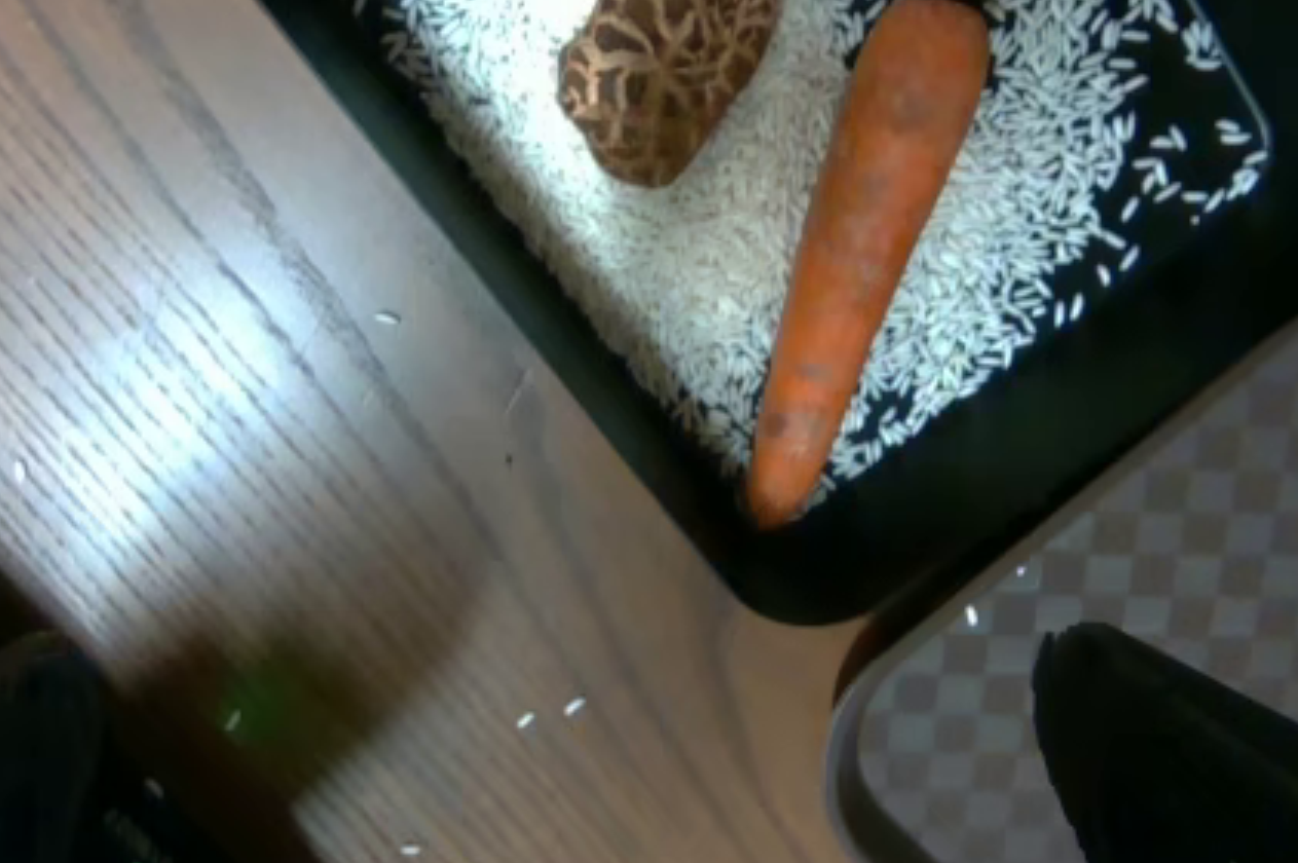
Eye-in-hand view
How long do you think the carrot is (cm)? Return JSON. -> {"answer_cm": 13.4}
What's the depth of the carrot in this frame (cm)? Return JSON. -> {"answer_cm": 22.1}
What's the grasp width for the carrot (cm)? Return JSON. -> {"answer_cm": 2.4}
